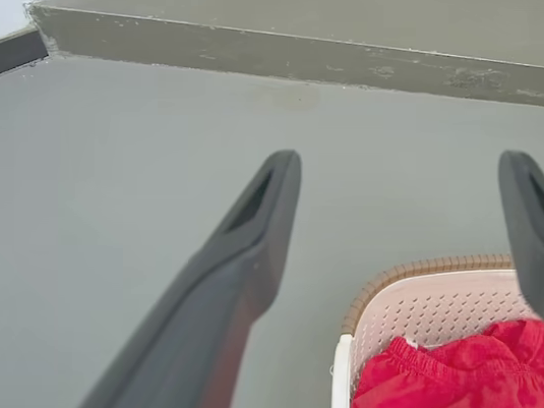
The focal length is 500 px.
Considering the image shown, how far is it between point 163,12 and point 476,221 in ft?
1.533

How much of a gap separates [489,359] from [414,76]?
0.385 meters

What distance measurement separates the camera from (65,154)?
0.615 meters

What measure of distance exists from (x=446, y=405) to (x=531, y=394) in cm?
6.6

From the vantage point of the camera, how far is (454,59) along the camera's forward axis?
1.998 feet

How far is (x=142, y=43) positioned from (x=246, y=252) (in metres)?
0.648

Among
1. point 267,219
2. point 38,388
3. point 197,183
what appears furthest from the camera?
point 197,183

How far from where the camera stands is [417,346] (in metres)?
0.458

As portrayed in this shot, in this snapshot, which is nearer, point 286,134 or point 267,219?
point 267,219

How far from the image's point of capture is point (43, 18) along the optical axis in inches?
26.03

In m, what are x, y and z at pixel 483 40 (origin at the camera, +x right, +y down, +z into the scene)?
(0.289, -0.226, 0.626)

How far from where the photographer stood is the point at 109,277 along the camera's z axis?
20.86 inches

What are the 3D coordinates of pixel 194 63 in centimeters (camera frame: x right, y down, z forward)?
(-10.3, -19.0, 68.2)

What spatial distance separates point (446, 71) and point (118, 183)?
0.428 m

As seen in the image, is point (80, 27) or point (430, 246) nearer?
point (430, 246)

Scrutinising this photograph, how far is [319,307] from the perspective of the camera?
0.505 metres

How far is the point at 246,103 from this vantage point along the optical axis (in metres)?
0.656

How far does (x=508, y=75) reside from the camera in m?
0.615

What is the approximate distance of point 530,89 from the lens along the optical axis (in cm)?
62.6

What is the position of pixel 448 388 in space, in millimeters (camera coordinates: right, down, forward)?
(143, 151, 401)

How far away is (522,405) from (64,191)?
494mm

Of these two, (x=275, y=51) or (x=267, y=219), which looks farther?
(x=275, y=51)

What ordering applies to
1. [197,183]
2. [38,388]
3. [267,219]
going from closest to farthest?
[267,219], [38,388], [197,183]
